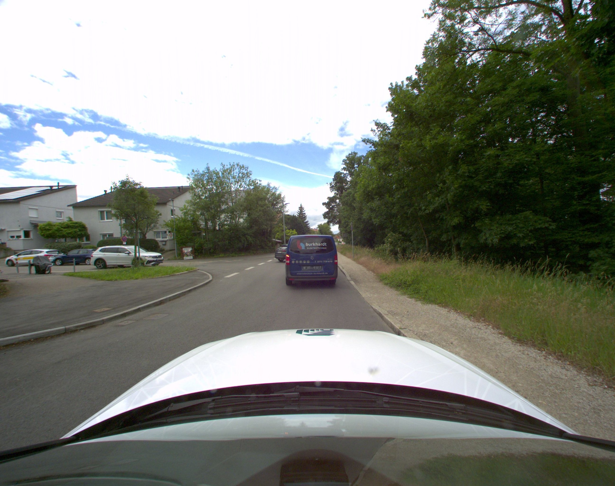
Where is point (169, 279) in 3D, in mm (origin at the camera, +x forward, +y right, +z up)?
(9891, -6115, -1591)

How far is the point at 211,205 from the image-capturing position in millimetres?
23770

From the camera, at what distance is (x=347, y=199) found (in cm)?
2573

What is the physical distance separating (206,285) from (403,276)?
7146mm

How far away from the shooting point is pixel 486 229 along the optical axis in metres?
9.18

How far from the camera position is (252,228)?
3116 cm

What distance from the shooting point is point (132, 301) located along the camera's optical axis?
6.00 metres

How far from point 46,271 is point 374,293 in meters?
19.4

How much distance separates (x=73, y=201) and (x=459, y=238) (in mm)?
47782

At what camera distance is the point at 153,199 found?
544 inches

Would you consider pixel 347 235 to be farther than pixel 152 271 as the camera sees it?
Yes

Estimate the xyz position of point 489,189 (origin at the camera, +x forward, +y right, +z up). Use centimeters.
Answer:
(912, 704, 204)

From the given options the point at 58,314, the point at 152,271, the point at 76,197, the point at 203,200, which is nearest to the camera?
the point at 58,314

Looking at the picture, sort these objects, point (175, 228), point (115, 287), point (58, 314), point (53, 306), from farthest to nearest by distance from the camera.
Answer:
point (175, 228) > point (115, 287) > point (53, 306) > point (58, 314)

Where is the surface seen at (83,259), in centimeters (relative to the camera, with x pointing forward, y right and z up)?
(2000, -1982, -157)

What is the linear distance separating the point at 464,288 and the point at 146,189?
1606 centimetres

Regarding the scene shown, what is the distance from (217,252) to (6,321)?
21.9 m

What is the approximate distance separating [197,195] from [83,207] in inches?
621

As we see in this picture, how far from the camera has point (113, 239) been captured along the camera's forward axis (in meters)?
26.5

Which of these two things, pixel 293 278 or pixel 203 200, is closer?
pixel 293 278

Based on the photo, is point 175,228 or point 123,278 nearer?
point 123,278

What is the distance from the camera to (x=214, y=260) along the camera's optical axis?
22368 millimetres

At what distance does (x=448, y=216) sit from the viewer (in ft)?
33.0
